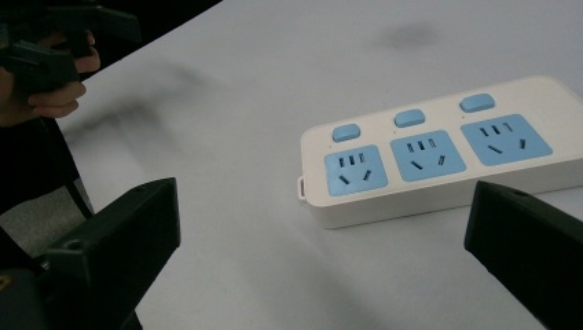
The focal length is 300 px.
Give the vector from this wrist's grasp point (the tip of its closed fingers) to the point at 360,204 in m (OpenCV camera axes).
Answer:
(0.031, 0.016, 0.058)

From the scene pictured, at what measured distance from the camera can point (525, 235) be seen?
0.071 m

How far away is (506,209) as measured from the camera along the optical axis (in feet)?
0.247

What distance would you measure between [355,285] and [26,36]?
0.349 meters

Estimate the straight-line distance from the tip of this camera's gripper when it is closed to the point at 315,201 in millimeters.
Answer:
66

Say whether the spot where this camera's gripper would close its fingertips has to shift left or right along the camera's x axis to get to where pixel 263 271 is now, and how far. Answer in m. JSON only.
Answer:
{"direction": "left", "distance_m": 0.026}

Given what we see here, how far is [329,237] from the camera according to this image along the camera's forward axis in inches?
7.50

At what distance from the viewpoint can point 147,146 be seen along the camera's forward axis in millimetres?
321

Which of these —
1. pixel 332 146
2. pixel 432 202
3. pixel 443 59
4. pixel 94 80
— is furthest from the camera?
pixel 94 80

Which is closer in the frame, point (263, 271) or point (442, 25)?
point (263, 271)

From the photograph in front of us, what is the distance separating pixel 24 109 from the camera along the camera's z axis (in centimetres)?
30.6

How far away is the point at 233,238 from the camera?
8.34 inches

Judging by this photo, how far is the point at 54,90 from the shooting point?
296mm

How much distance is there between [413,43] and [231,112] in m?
0.198

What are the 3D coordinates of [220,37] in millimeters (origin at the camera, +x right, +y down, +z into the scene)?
(-108, -196, 459)

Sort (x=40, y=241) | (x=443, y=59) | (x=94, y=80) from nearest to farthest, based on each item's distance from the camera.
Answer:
(x=443, y=59) → (x=94, y=80) → (x=40, y=241)

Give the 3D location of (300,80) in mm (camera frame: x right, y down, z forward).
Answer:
(10, -89, 316)

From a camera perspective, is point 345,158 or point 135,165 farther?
point 135,165

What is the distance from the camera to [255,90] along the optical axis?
331 millimetres

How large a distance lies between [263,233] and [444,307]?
0.378 ft

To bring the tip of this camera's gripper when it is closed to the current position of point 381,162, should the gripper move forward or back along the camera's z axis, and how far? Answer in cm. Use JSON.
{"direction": "forward", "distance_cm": 6.7}

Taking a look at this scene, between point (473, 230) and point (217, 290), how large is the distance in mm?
156

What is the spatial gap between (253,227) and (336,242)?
0.200 ft

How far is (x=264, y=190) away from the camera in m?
0.232

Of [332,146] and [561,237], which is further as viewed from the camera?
[332,146]

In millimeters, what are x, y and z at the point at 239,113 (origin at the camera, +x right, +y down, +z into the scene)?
(-53, -53, 311)

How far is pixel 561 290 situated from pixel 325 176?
12.8cm
